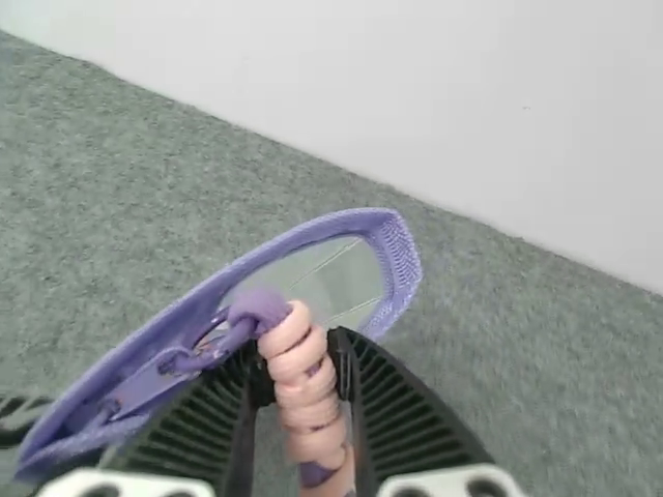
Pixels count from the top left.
Query: From this vantage point, how far off is the spot at (565, 388) in mm?
Result: 389 mm
Query: What's the distance to the spot at (208, 480) from the camera position in mm?
Result: 78 mm
Query: What is the depth value of the spot at (61, 210) in mm?
Result: 364 mm
Query: Which sits further from the lens, the spot at (344, 398) or the spot at (338, 193)?
Result: the spot at (338, 193)
Query: What is the distance between the camera and the spot at (227, 409) in mm?
Result: 93 mm
Query: Kindly provide the distance between the spot at (208, 480) and the spot at (61, 210). In mm, please.
Result: 353 mm
Query: camera to the spot at (304, 167) distance pls
In mm, please.
Result: 463 mm
Query: Length of the straight line joining the spot at (227, 409) and the spot at (344, 398) in mm?
Result: 28 mm
